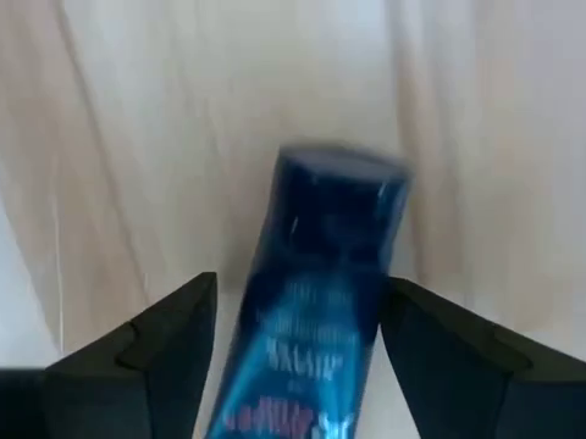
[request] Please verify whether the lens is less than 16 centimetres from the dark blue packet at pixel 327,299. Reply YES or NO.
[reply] YES
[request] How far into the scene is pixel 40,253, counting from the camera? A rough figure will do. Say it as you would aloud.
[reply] Eleven centimetres
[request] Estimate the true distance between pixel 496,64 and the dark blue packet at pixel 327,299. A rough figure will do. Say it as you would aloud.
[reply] Seven centimetres
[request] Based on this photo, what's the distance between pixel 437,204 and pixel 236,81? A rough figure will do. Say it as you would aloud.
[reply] Six centimetres
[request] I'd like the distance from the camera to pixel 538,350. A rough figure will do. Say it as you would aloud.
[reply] Seven centimetres
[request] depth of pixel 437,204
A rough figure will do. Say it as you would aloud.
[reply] Eleven centimetres
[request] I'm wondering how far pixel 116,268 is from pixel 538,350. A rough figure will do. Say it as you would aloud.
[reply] Ten centimetres
